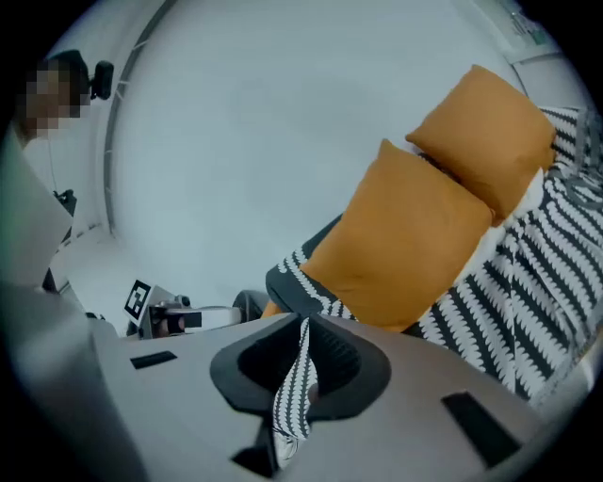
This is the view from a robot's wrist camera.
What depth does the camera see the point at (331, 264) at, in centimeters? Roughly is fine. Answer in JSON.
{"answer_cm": 42}
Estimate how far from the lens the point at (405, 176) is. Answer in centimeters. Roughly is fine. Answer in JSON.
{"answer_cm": 31}
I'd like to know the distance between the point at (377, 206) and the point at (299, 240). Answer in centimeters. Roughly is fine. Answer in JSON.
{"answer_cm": 38}
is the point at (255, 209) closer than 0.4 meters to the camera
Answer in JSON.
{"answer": false}
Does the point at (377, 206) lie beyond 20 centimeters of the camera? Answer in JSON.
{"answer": true}
